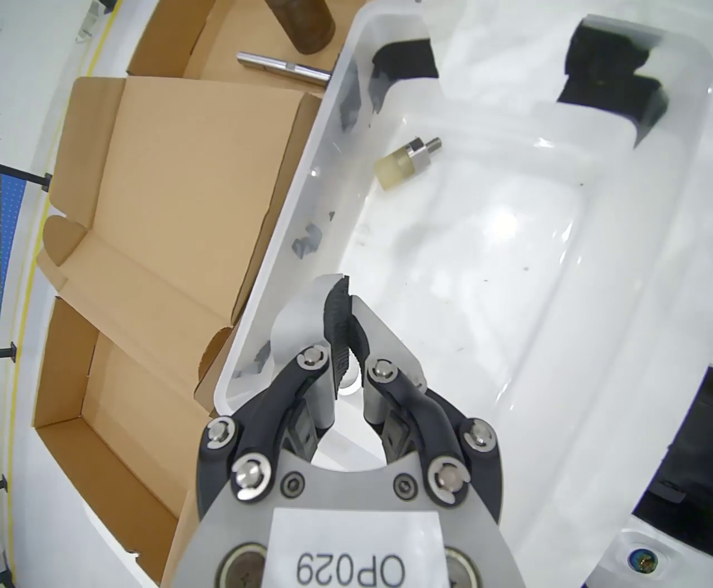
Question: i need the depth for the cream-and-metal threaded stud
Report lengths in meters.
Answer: about 0.222m

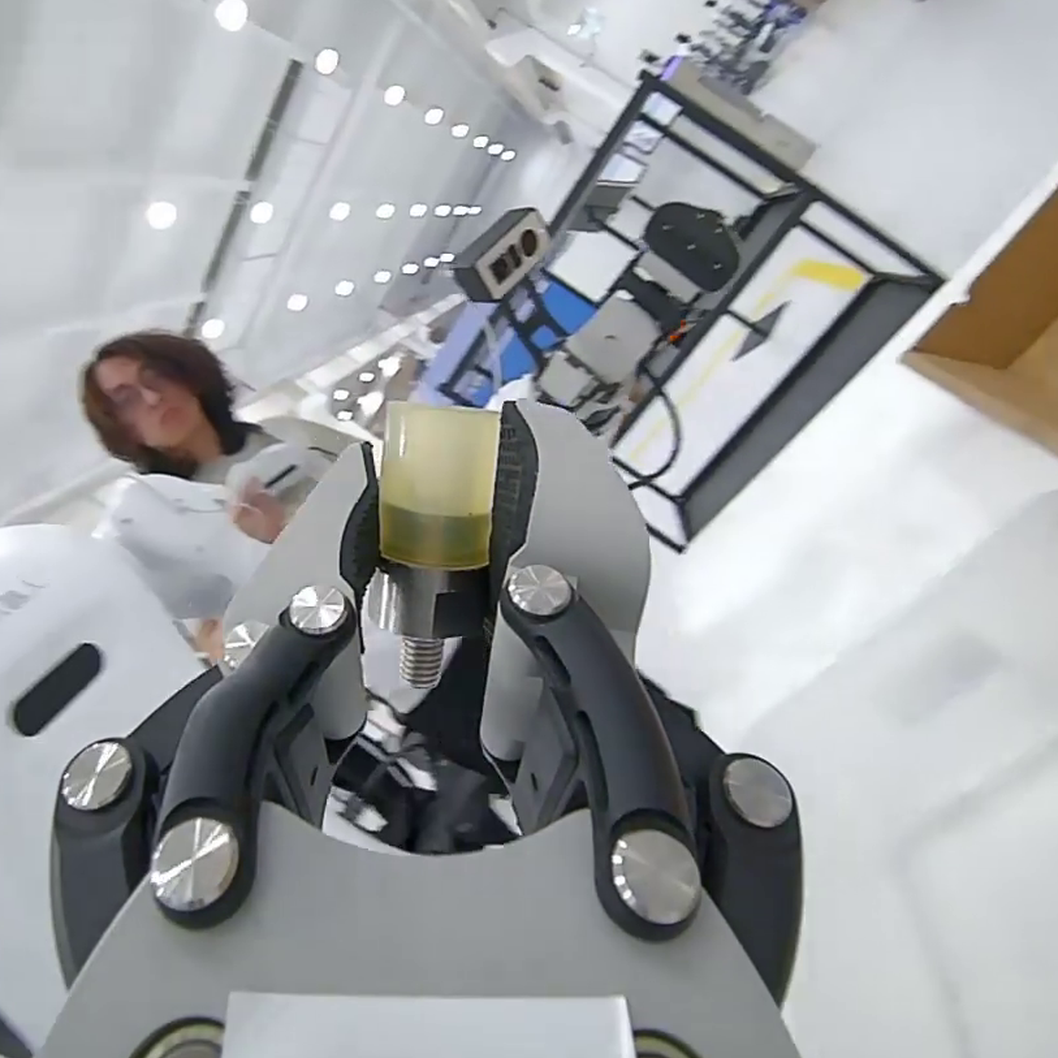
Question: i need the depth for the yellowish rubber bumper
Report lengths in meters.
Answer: about 0.115m

